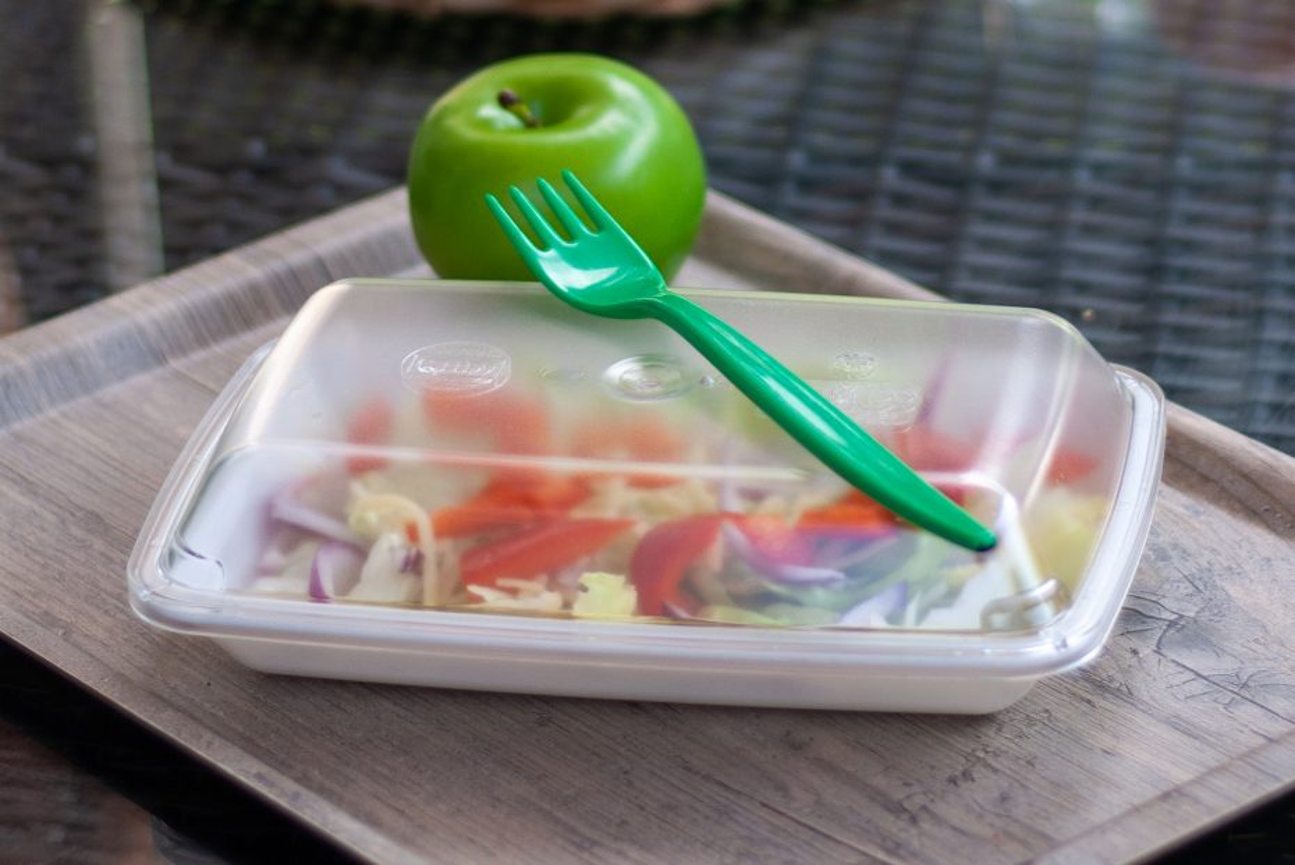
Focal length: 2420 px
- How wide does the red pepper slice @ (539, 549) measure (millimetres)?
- Somewhere near 10 mm.
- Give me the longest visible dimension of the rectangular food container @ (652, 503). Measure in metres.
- Approximately 0.223 m.
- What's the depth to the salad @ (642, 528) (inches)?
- The salad @ (642, 528) sits about 21.1 in away.
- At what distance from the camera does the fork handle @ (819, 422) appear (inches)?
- The fork handle @ (819, 422) sits about 21.5 in away.
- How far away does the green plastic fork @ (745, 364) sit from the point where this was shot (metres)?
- Depth: 0.565 m.
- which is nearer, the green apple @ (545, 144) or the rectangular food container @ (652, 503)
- The rectangular food container, by the look of it.
